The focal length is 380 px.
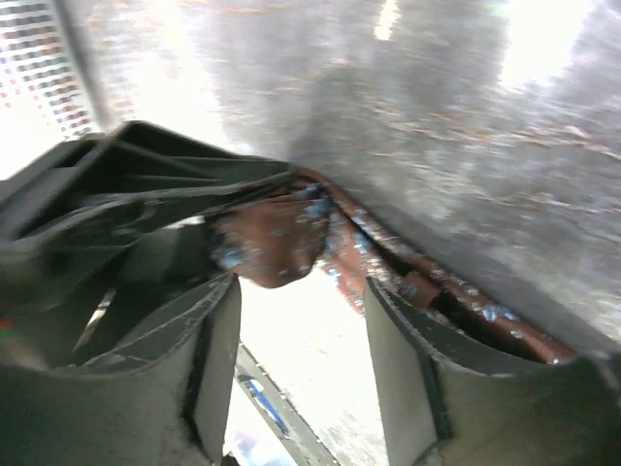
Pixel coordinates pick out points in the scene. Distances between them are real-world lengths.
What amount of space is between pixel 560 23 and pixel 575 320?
0.274ft

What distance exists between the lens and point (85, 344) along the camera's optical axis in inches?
5.75

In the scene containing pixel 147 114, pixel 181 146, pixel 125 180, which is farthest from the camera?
pixel 147 114

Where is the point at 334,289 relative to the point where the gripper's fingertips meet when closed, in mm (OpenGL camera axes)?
(17, -11, -69)

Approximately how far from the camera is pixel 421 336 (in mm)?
89

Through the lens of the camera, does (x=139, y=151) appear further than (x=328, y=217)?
No

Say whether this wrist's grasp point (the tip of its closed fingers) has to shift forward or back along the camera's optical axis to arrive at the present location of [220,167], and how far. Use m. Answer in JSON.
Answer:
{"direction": "forward", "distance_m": 0.023}

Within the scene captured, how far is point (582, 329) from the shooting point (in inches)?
4.50

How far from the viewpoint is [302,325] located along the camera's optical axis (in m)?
0.27

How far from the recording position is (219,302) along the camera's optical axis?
11.6 cm

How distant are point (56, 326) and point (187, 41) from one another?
18.0cm

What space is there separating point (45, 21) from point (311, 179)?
1.359 feet

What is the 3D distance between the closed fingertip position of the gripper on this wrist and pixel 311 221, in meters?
0.04

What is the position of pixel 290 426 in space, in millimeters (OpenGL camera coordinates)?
(-19, -204, -398)

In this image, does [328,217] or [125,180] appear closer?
[125,180]

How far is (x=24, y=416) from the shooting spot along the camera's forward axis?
40 mm

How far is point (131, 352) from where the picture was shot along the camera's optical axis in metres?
0.08

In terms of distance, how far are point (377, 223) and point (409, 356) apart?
0.09m

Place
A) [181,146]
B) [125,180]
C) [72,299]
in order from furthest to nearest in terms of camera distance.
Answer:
[181,146], [125,180], [72,299]

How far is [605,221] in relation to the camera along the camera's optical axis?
9.8 cm

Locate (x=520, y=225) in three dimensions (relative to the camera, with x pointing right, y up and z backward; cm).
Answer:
(6.5, 0.2, -11.6)

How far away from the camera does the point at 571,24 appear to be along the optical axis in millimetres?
87

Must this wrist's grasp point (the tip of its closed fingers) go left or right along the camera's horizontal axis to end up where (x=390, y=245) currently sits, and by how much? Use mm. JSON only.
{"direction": "right", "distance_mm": 37}

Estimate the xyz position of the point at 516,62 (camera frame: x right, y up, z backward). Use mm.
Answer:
(54, 45, -98)

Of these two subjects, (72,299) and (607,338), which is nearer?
(607,338)

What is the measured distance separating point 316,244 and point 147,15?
20.6cm
